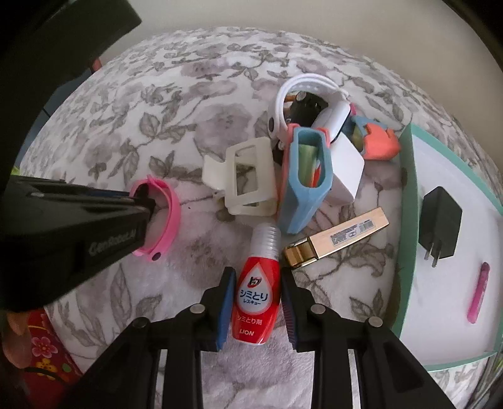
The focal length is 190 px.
distance from the pink wristband seen at (161,244) to the floral-patterned plush cloth seen at (180,97)?
192 mm
The red bottle is how far from the camera?
104 mm
Determine the physical width of the gold bar-shaped case.
15 mm
